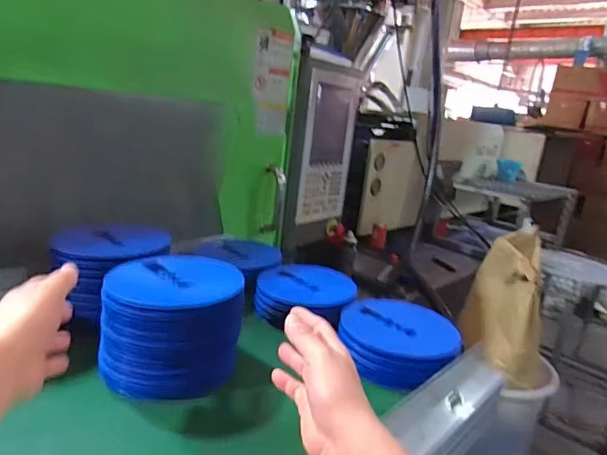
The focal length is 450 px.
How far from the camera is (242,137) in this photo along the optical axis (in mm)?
1129

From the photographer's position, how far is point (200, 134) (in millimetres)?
999

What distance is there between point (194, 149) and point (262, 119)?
245 mm

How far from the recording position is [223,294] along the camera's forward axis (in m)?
0.57

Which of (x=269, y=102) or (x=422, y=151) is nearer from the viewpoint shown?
(x=269, y=102)

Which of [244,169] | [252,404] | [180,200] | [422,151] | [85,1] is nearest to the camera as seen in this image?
[252,404]

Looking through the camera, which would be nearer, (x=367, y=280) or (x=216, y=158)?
(x=216, y=158)

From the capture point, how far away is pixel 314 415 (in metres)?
0.34

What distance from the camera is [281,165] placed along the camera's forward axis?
49.05 inches

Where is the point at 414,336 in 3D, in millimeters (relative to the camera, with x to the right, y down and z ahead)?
(161, 158, 645)

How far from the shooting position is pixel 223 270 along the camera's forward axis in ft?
2.06

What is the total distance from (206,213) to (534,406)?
1.40m

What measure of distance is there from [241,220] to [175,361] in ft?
2.33

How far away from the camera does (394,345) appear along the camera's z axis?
635 millimetres

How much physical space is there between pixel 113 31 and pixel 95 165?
261mm

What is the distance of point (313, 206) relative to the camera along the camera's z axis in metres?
1.42

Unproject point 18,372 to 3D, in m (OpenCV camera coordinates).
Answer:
(-0.192, 0.098, 0.300)

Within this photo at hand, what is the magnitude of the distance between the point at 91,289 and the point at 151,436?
0.714 feet

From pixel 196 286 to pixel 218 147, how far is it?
0.56 meters

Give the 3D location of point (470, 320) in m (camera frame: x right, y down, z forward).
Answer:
(0.621, 0.346, 1.660)

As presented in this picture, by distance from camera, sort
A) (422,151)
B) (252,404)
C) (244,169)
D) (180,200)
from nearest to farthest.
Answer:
(252,404) → (180,200) → (244,169) → (422,151)

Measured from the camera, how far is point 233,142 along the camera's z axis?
43.86 inches
